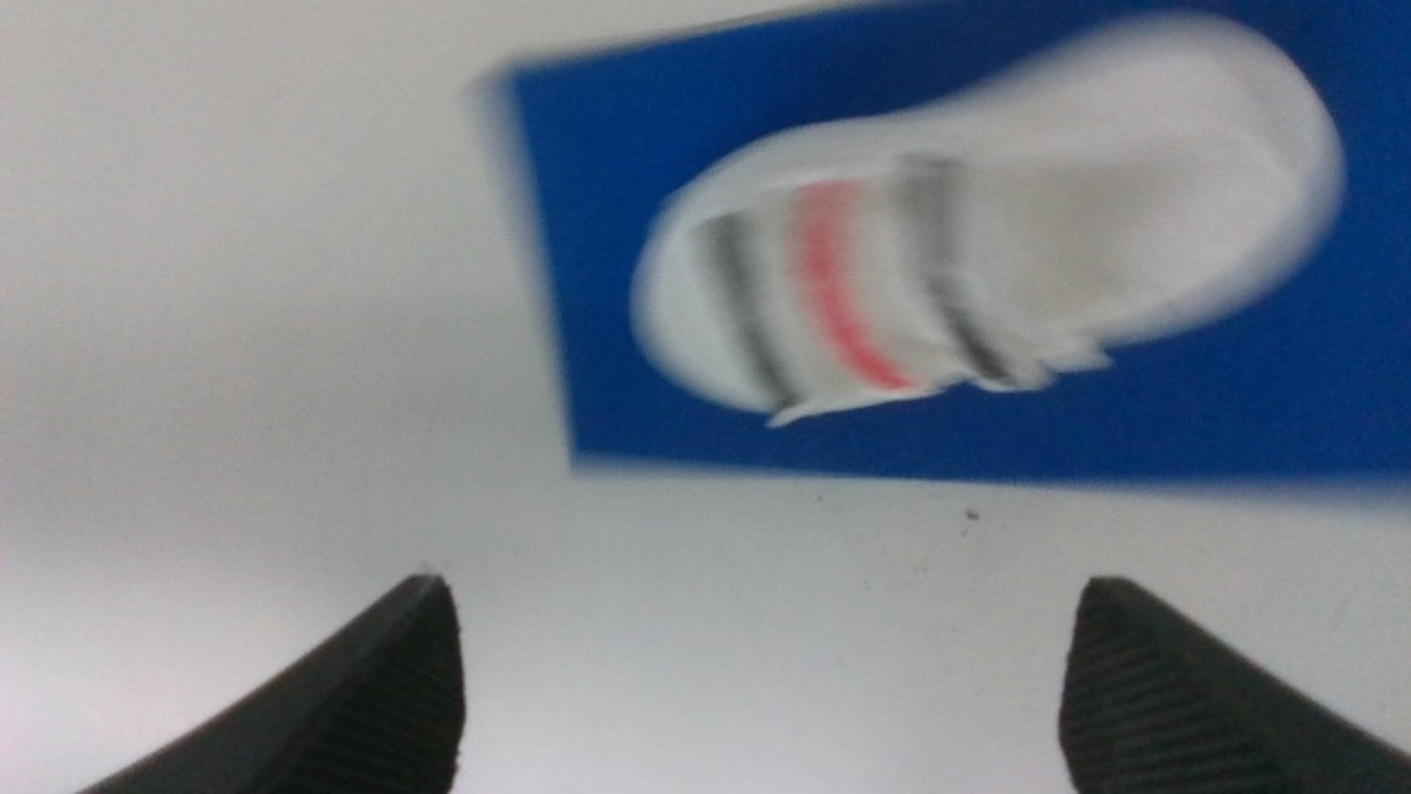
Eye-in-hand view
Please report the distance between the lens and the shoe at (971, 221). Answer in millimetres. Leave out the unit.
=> 186
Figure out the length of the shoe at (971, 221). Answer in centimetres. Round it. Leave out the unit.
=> 15
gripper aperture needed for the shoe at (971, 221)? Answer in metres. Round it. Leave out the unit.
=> 0.06
